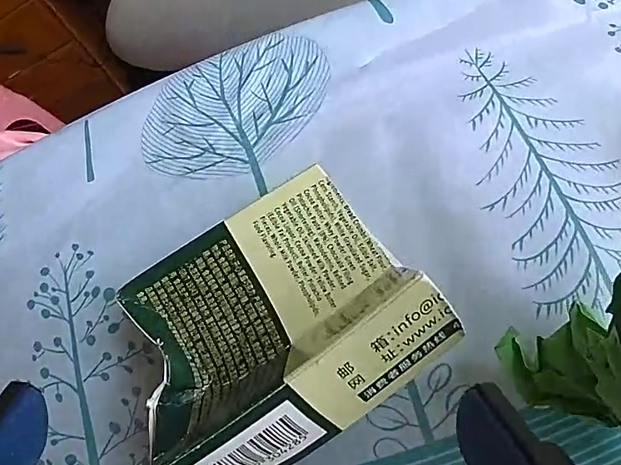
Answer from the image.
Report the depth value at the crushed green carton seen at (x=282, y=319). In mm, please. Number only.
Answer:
167
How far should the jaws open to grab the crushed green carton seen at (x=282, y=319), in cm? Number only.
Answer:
9.3
